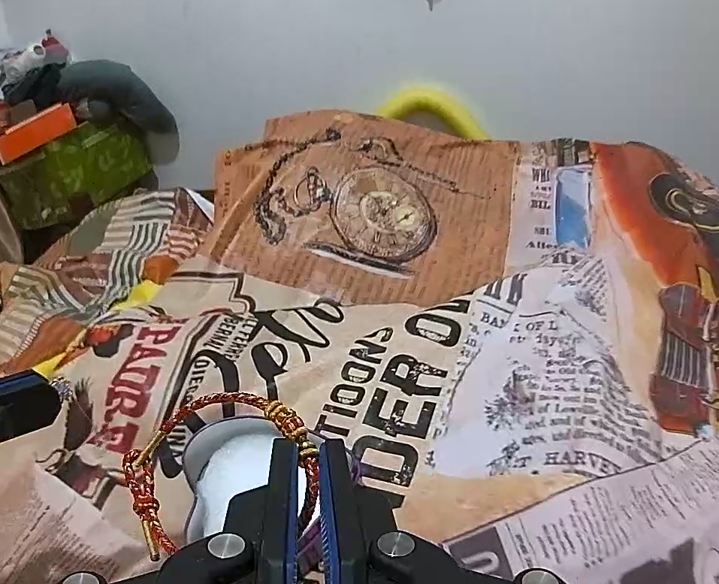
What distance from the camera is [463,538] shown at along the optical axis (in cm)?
19.4

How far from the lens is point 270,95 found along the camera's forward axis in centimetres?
141.6

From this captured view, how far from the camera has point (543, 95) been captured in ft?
3.850

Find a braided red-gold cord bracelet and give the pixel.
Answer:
[231, 436]

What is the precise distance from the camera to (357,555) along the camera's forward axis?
74 mm

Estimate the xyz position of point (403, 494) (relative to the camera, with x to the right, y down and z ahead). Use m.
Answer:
(0.027, 0.113, 0.245)

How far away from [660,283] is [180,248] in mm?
858

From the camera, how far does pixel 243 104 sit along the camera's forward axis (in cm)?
145.6

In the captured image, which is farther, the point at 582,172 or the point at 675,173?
the point at 582,172

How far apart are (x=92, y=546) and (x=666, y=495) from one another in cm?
33.8

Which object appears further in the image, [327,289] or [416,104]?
[416,104]

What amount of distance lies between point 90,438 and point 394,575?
29.2 cm

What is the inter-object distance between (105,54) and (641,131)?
6.114 feet

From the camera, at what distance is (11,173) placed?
127.4cm

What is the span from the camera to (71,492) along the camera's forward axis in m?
0.241

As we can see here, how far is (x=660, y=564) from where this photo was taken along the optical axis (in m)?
0.168

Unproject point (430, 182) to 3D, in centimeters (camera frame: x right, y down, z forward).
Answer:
(9.9, -14.9, 61.6)
